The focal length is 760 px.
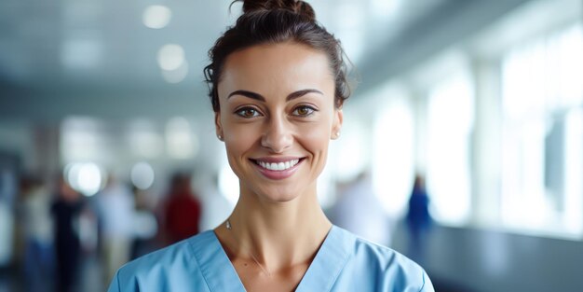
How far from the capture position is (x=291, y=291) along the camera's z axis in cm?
143

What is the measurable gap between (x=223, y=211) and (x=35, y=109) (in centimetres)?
880

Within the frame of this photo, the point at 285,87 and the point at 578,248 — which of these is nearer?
the point at 285,87

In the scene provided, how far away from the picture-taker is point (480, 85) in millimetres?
9461

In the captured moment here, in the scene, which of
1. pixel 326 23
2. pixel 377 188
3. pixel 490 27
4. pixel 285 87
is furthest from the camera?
pixel 377 188

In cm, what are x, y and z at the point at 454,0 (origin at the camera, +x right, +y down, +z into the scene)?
(172, -153, 796)

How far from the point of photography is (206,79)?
153 centimetres

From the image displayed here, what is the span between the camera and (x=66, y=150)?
54.4ft

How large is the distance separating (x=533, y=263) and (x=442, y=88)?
5.55 metres

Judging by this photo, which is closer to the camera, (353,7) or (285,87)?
(285,87)

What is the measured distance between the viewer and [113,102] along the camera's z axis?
16.1 m

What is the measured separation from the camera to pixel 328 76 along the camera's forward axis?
1412mm

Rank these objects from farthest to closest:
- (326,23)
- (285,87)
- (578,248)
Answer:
(326,23) > (578,248) > (285,87)

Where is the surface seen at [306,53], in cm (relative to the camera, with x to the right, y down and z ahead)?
(3, -17, 138)

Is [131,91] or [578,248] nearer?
[578,248]

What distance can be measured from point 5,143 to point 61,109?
52.4 inches

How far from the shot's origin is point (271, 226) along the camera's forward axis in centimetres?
146

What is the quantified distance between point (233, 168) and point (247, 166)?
4 cm

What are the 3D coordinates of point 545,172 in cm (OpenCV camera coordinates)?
(260, 27, 774)

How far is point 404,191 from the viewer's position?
13.6 meters

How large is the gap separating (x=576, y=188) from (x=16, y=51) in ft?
26.7

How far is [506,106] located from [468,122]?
4.35 ft

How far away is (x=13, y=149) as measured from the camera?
15.9 meters
